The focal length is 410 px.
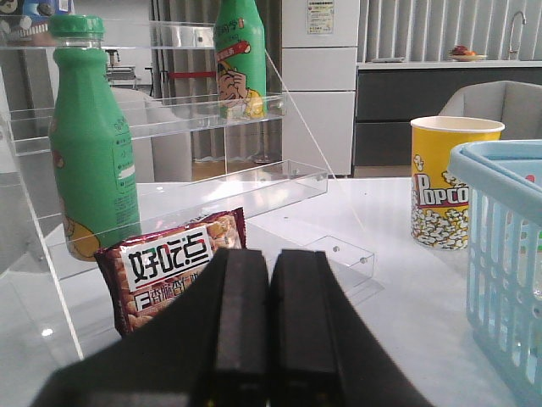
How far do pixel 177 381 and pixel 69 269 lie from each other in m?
0.333

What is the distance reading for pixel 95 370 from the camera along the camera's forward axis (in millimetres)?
66

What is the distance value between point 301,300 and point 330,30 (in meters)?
3.403

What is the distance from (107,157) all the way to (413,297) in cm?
36.8

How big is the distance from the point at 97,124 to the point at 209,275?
0.283 metres

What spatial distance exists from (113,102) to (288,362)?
33.7 centimetres

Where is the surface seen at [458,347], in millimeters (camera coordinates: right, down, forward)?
(181, 157, 406)

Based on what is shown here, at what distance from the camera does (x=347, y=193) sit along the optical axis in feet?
2.778

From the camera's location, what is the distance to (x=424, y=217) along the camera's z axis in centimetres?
60.3

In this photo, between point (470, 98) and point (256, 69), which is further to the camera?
point (470, 98)

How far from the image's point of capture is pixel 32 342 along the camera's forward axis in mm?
422

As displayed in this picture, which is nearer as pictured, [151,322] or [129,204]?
[151,322]

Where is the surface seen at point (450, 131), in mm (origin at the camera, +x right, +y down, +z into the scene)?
(231, -69, 539)

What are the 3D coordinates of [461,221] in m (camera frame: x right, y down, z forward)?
(0.265, 0.052, 0.582)

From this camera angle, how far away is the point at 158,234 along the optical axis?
14.27 inches

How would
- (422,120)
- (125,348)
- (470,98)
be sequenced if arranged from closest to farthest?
(125,348)
(422,120)
(470,98)

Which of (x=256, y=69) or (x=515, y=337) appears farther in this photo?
(x=256, y=69)

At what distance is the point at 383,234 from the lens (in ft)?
2.158

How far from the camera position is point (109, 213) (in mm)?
363

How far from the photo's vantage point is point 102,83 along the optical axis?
0.348 metres

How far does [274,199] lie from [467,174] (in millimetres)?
219

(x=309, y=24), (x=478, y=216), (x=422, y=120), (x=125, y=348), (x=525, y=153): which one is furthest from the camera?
(x=309, y=24)

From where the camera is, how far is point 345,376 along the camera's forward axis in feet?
0.228
